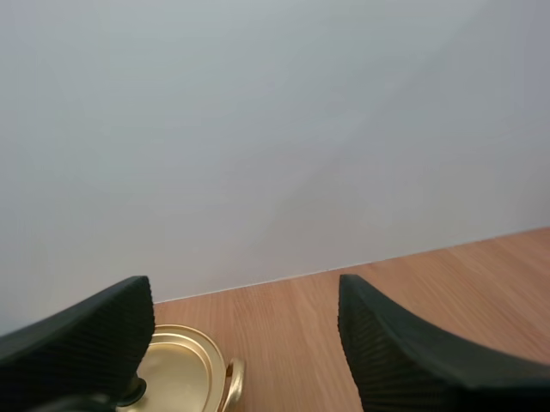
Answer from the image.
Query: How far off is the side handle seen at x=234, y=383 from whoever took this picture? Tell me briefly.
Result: Approximately 0.264 m.
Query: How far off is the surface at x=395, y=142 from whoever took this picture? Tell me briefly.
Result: Approximately 0.466 m.
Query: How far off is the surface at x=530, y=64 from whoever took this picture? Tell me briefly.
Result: Approximately 0.451 m.
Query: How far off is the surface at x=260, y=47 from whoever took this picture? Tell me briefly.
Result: Approximately 0.389 m.
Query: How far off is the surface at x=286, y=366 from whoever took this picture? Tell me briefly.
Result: Approximately 0.385 m.
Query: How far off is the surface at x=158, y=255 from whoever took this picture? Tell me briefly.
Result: Approximately 0.483 m.
